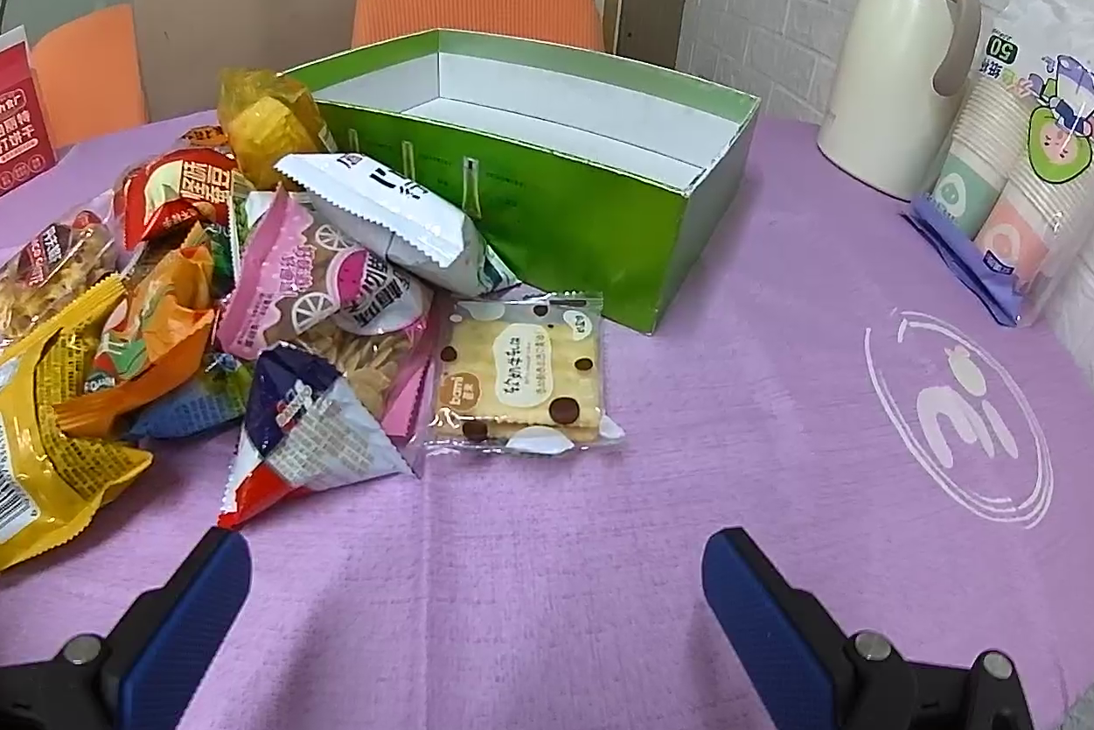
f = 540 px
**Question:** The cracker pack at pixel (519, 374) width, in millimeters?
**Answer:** Just about 56 millimeters.

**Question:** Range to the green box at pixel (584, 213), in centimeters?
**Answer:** It's about 19.5 centimeters away.

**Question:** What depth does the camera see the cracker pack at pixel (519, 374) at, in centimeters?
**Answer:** It's roughly 18.0 centimeters from the lens.

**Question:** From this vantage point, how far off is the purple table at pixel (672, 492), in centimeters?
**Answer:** 16.4 centimeters.

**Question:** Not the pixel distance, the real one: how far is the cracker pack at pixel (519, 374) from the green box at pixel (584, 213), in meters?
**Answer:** 0.069 meters or so.

